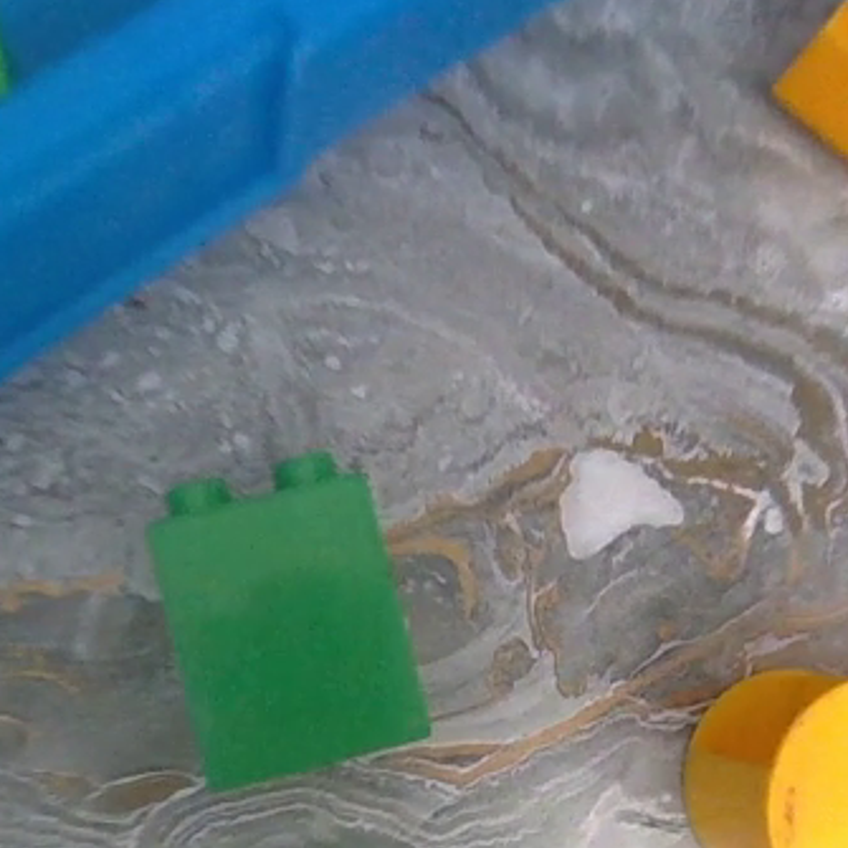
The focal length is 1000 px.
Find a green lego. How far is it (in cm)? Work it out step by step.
Location: (292, 646)
Edge pixels: (255, 498), (322, 766)
Apparent span = √((322 − 255)² + (766 − 498)²) = 276 px
Real span ≈ 3.8 cm
Depth = focal length × real span / apparent span = 1000 × 3.8 / 276 = 13.8 cm
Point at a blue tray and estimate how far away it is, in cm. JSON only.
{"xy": [180, 87], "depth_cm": 12.0}
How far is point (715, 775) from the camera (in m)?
0.158
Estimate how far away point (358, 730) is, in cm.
13.6
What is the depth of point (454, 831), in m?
0.167
